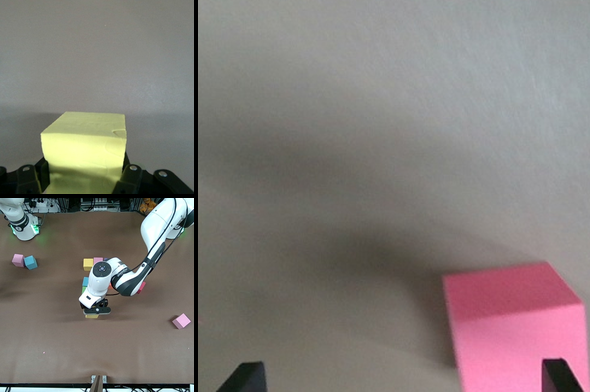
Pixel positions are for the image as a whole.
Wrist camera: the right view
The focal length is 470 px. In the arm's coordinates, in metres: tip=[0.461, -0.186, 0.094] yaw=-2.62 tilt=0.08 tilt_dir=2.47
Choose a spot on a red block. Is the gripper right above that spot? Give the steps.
Red block: pixel (519, 341)
Going straight down, the gripper lands at: (409, 270)
Gap right in the image ~ 0.050 m
Gap up in the image ~ -0.016 m
Image right, in the arm's axes = (cos(yaw), sin(yaw)) = (cos(-2.62), sin(-2.62)) = (-0.867, -0.498)
Image up, in the arm's axes = (-sin(yaw), cos(yaw)) = (0.498, -0.867)
Move = gap right * image right + gap up * image up = 0.050 * (-0.867, -0.498) + (-0.016) * (0.498, -0.867) = (-0.051, -0.011) m
Goal = tip + move = (0.461, -0.186) + (-0.051, -0.011) = (0.410, -0.197) m
Distance to move = sqrt((-0.051)**2 + (-0.011)**2) = 0.052 m
Lined up (within 0.02 m)? 0.052 >= 0.02, so no
